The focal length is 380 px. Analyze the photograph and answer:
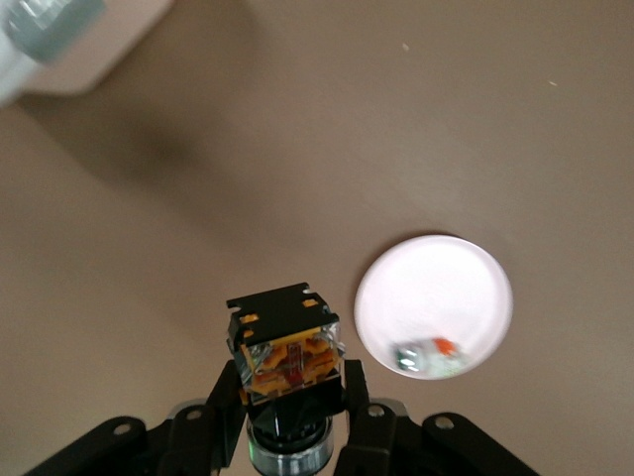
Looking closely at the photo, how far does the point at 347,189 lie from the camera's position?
44.3 centimetres

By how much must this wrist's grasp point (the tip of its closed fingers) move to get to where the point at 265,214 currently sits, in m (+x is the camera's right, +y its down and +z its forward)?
(-0.051, -0.089, 0.285)

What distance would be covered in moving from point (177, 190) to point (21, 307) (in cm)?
25.3

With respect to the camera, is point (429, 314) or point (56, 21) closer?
point (56, 21)

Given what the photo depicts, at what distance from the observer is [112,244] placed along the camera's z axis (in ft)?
1.493

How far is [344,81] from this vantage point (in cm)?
41.6

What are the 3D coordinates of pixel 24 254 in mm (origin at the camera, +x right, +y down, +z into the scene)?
(-355, 18, 456)

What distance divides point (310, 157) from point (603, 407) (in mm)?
511

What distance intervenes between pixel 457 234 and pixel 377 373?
0.204 m

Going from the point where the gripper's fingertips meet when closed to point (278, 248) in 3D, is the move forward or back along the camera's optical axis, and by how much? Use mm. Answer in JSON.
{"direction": "forward", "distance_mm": 294}

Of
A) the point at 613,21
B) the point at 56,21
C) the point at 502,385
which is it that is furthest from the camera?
the point at 502,385

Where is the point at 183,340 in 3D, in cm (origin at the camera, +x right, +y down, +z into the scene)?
(-17.2, 12.8, 48.4)

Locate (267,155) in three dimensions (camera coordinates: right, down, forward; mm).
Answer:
(-58, -95, 433)

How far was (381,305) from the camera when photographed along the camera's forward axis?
1.547ft

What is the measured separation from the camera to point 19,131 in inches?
16.74

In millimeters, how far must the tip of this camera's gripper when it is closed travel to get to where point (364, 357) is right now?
347

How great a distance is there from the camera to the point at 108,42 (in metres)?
0.350

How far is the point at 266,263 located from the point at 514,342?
0.331 meters

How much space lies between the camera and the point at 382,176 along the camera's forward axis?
0.440 metres

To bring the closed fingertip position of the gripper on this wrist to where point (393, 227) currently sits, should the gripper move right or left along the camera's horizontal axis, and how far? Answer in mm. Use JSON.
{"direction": "right", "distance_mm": 99}

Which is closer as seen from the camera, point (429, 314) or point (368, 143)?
point (368, 143)

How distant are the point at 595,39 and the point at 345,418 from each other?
51.4 centimetres

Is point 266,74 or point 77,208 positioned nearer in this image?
point 266,74

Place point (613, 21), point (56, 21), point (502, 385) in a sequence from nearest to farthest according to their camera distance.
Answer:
point (56, 21)
point (613, 21)
point (502, 385)

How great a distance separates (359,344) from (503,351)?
0.187 m

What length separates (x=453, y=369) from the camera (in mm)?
464

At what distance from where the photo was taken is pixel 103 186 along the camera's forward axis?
0.440m
